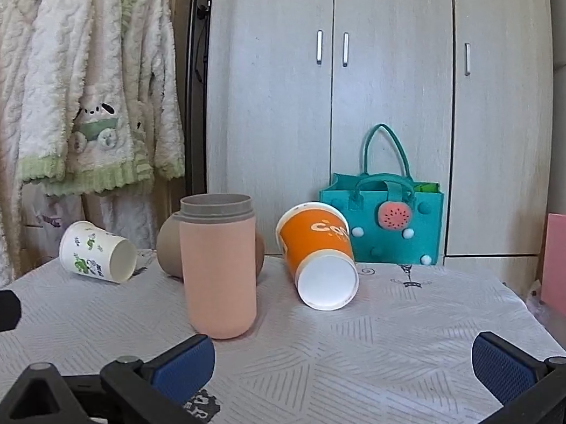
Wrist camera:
Question: Depth-wise, which is further back, the pale wardrobe at (381, 60) or the table at (391, 345)?
Answer: That's the pale wardrobe.

Question: Does the width of the lidless tumbler at (217, 267) exceed 8.8 centimeters?
Answer: no

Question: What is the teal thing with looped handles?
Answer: A handbag

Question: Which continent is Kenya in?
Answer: Kenya is in Africa.

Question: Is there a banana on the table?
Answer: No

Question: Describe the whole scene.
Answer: Several cups and a bag sit on a surface with a pale patterned cover, some of the cups lying on their sides. Behind them is a light-coloured wardrobe, and fluffy pale clothing hangs on the left. Dark gripper fingers with blue pads show at the bottom of the view.

Question: The length of the lidless tumbler at (217, 267) is what?
Answer: Somewhere around 12.0 centimeters.

Question: Which is the closer of the two, the teal felt bag at (383, 221) or the lidless tumbler at (217, 267)?
Answer: The lidless tumbler is the nearer one.

